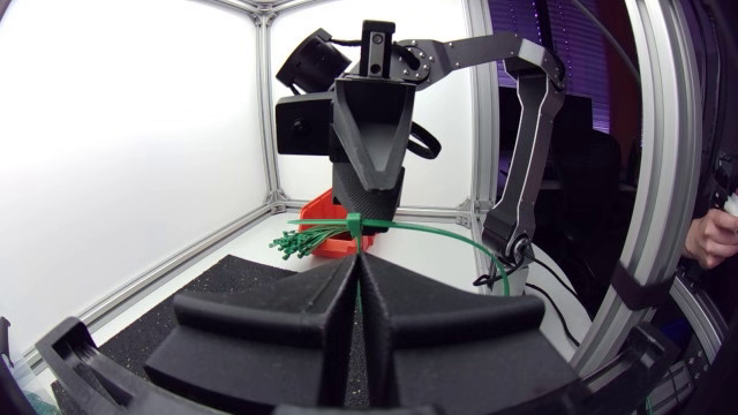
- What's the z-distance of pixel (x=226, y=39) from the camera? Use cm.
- 67.5 centimetres.
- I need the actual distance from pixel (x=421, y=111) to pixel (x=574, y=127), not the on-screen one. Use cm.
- 106.2 centimetres.
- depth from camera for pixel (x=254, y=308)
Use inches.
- 1.6 inches.
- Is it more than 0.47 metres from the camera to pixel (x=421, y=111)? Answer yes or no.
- Yes.
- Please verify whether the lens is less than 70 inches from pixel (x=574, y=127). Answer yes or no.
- Yes.
